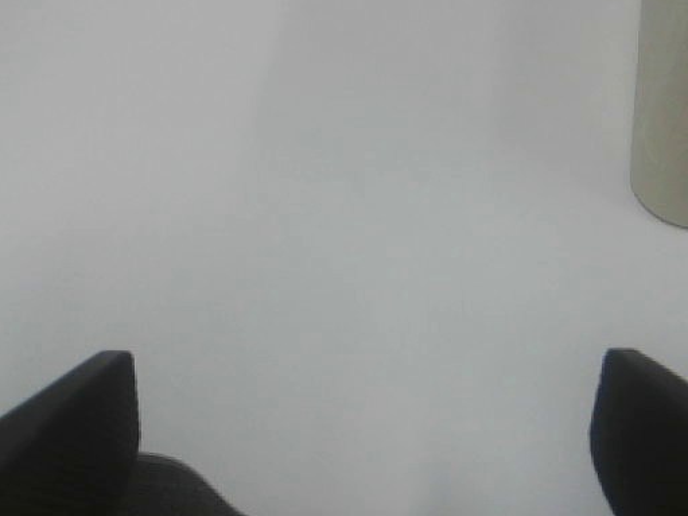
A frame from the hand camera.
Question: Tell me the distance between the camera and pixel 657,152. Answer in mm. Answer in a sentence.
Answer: It's 359 millimeters away.

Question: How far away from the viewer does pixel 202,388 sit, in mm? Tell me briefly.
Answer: Approximately 348 millimeters.

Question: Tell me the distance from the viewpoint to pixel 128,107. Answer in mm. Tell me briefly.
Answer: Close to 449 millimeters.

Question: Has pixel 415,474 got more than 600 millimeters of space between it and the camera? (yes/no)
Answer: no

